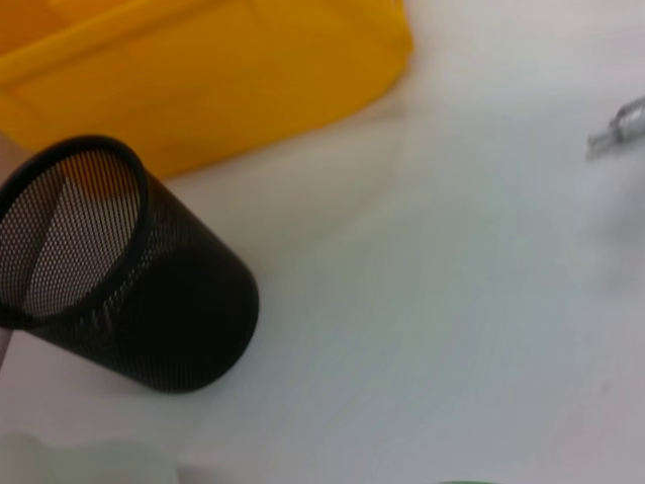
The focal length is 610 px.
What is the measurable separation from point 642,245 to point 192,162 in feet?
0.778

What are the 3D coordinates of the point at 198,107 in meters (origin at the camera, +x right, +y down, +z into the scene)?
(-0.064, -0.070, 0.320)

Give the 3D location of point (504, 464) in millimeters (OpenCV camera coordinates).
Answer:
(72, 87, 245)

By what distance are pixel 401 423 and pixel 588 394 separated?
7.5 centimetres

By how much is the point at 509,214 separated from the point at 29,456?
234mm

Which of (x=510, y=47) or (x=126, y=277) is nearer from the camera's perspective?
(x=126, y=277)

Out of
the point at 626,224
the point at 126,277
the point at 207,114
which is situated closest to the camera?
the point at 126,277

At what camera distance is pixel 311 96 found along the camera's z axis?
1.066 ft

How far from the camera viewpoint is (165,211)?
0.792ft

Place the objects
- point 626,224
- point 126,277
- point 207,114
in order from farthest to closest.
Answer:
1. point 207,114
2. point 626,224
3. point 126,277

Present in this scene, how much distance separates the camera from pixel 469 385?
10.32 inches

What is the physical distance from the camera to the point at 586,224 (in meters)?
0.276

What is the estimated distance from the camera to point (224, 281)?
284 millimetres

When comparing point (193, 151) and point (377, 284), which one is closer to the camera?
point (377, 284)

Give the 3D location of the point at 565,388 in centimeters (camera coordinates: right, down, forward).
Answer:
(9.7, 5.8, 24.9)

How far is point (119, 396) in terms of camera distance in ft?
1.041

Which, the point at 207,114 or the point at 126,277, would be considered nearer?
the point at 126,277

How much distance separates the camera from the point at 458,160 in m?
0.313

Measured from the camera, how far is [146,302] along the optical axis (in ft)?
0.788

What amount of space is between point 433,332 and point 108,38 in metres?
0.193

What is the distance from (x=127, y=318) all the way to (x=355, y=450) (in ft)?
0.364

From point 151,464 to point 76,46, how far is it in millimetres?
179

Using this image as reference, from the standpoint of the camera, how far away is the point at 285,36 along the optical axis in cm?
28.5
